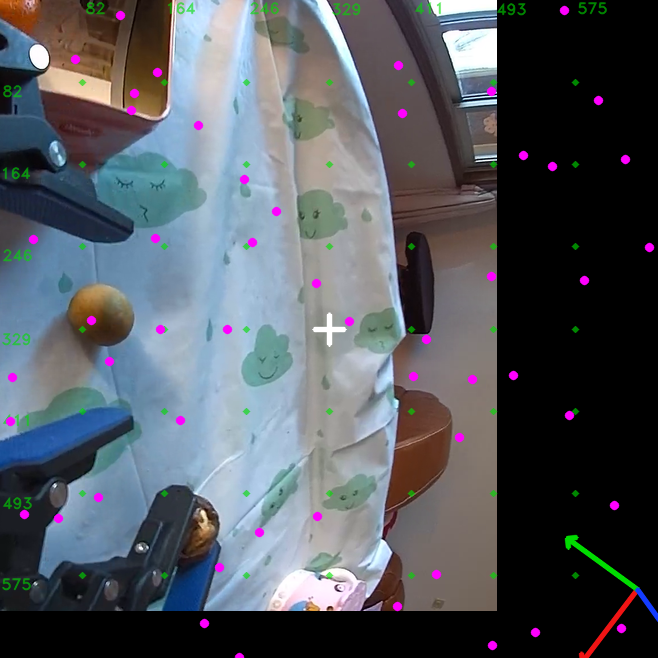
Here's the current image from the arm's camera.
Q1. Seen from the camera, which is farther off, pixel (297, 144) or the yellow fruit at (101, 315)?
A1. pixel (297, 144)

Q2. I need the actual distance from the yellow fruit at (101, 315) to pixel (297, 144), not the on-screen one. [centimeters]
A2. 23.9cm

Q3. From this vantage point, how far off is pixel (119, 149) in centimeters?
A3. 13.8cm

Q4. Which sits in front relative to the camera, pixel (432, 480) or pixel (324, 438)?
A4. pixel (324, 438)

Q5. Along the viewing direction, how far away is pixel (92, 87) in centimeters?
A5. 14.0cm

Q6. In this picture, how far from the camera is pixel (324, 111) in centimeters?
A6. 28.3cm

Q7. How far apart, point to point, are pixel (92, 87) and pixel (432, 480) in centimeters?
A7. 151.0cm

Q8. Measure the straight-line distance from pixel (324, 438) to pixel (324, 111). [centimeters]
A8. 30.9cm

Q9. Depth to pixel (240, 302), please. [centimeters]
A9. 23.2cm

